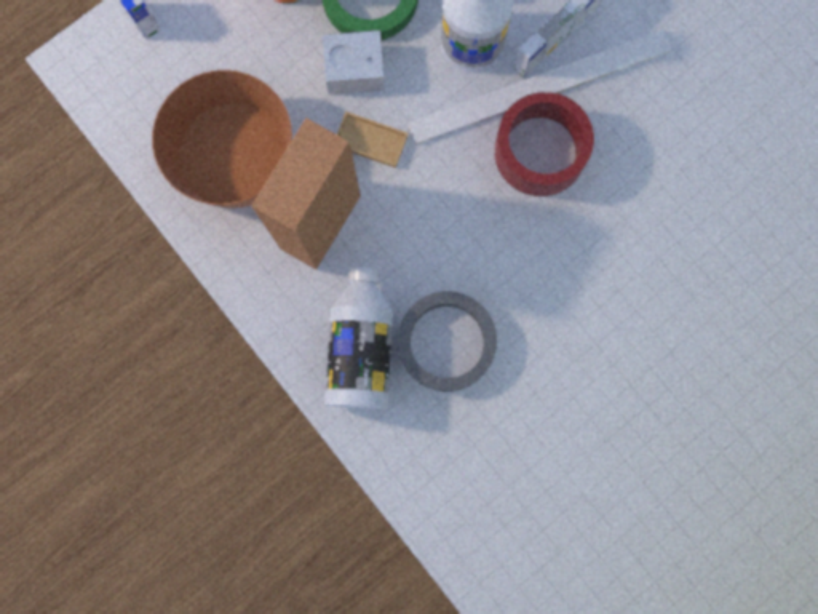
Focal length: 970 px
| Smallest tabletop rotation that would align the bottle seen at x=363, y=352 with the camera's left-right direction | 87 degrees |
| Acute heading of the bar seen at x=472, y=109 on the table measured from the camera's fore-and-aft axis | 72 degrees |
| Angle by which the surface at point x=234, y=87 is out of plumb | 11 degrees |
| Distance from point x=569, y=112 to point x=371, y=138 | 21 cm |
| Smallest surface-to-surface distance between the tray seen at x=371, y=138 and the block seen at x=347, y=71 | 2 cm |
